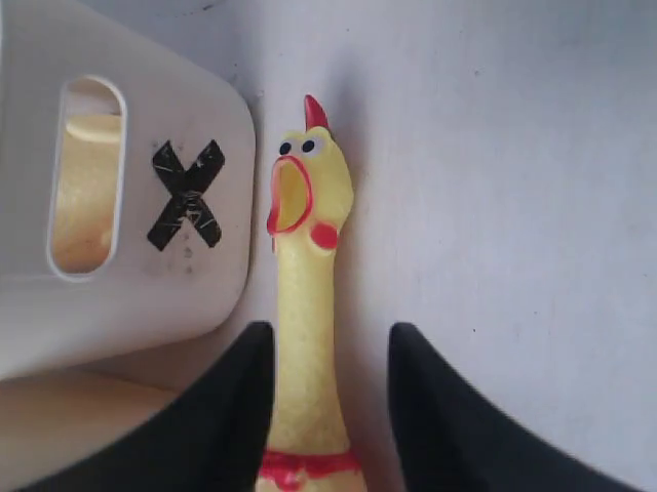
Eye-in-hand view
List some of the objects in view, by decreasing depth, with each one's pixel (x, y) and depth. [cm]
1. white plastic bin: [176, 269]; 24.3 cm
2. yellow rubber chicken: [309, 450]; 20.0 cm

